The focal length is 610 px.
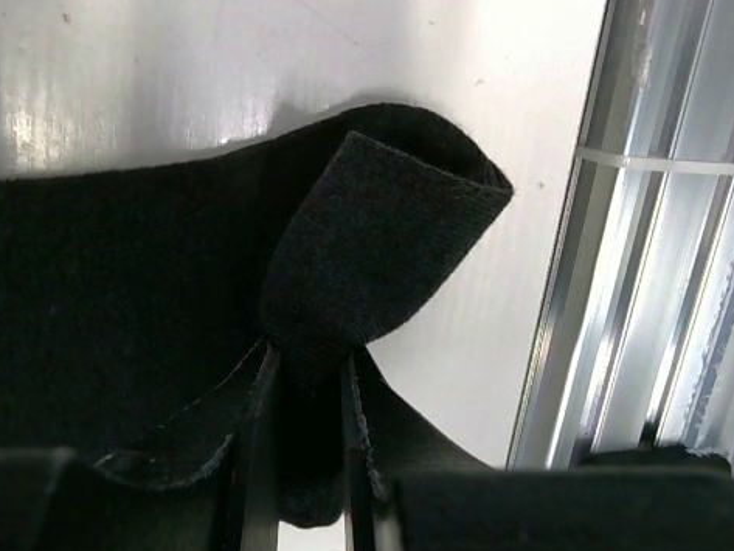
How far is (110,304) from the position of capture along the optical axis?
13.9cm

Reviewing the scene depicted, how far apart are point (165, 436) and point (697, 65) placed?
0.185 metres

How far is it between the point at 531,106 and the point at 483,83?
17 mm

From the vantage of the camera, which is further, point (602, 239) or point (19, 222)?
point (602, 239)

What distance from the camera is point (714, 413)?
232mm

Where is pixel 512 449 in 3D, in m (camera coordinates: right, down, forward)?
(0.050, 0.060, 0.211)

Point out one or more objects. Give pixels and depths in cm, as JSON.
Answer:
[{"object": "aluminium rail", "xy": [668, 258], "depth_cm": 20.6}]

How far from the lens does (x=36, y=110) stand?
0.426 ft

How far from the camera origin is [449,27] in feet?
0.515

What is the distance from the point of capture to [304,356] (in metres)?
0.136

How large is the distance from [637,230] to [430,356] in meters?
0.078

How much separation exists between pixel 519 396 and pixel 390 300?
9.0 centimetres

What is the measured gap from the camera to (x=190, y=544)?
0.179 feet

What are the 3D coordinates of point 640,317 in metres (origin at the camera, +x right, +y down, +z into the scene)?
(0.093, 0.014, 0.210)

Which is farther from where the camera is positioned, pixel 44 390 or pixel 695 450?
pixel 695 450

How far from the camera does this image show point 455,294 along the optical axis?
0.183 meters

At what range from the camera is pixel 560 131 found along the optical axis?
179 mm

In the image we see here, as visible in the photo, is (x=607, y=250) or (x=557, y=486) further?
(x=607, y=250)
